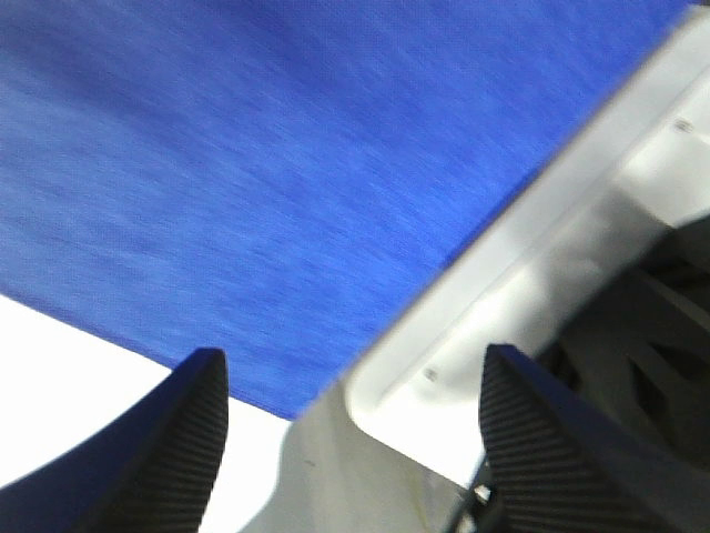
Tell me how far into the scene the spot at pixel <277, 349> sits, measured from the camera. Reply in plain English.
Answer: From where the picture was taken, the spot at pixel <277, 349> is about 23.6 centimeters away.
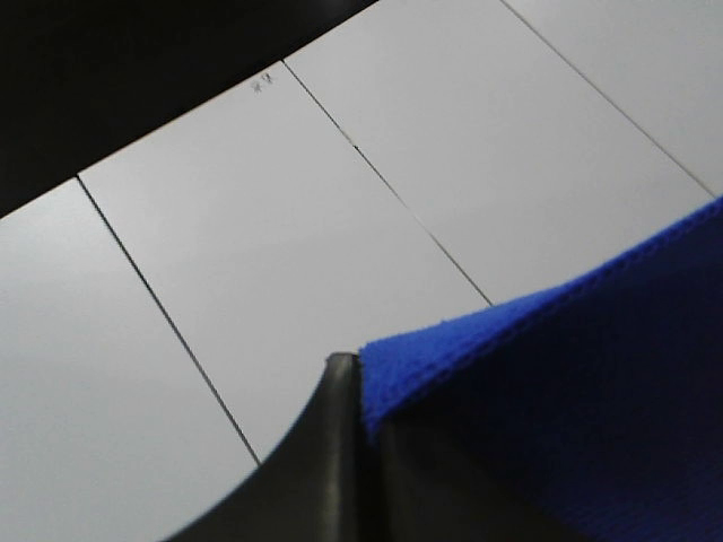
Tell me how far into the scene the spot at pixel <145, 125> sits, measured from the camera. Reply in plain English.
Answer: From where the picture was taken, the spot at pixel <145, 125> is about 195.6 centimeters away.
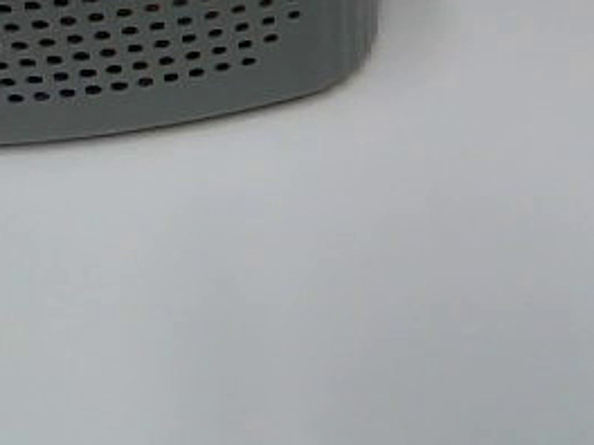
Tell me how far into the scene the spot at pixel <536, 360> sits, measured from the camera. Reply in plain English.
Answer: From where the picture was taken, the spot at pixel <536, 360> is about 39.3 centimeters away.
